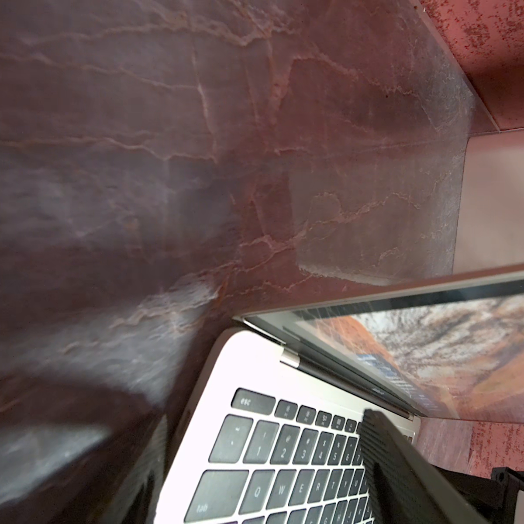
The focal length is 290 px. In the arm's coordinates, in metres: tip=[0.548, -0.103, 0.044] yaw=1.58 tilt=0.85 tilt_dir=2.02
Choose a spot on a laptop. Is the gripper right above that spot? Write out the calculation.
Laptop: at (274, 395)
Where the gripper would land: (228, 402)
Error right in the image ≈ 0.024 m
Error up in the image ≈ -0.007 m, ignoring height (the point only appears above the landing spot because of the viewpoint)
Image right, in the arm's axes = (cos(yaw), sin(yaw)) = (cos(1.58), sin(1.58)) = (-0.009, 1.000)
Image up, in the arm's axes = (-sin(yaw), cos(yaw)) = (-1.000, -0.009)
Move = error right * image right + error up * image up = 0.024 * (-0.009, 1.000) + (-0.007) * (-1.000, -0.009) = (0.007, 0.024) m
Target = tip + move = (0.548, -0.103) + (0.007, 0.024) = (0.555, -0.079) m
Distance to move = sqrt(0.007^2 + 0.024^2) = 0.025 m
Lined up (within 0.02 m)? 0.025 >= 0.02, so no
